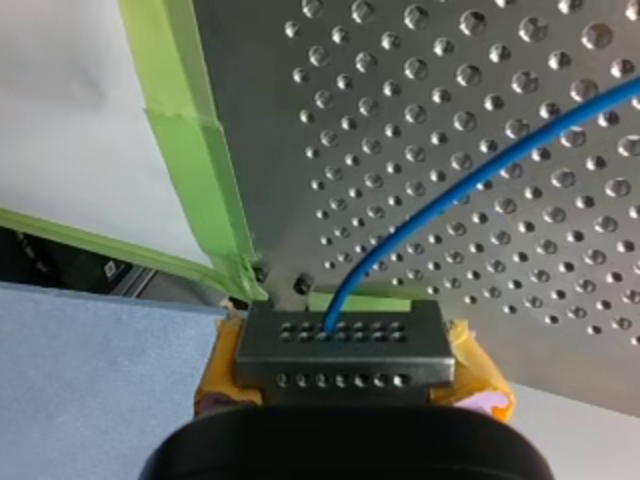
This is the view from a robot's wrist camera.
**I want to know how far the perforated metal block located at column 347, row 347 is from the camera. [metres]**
Approx. 0.114 m

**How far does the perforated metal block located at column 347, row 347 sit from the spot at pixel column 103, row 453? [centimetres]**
Approx. 53.3 cm

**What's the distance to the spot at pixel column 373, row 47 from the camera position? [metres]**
Approx. 0.234 m

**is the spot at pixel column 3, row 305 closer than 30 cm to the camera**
No

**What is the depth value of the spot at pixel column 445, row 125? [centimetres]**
Approx. 24.6 cm

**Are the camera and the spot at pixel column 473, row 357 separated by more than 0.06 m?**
Yes

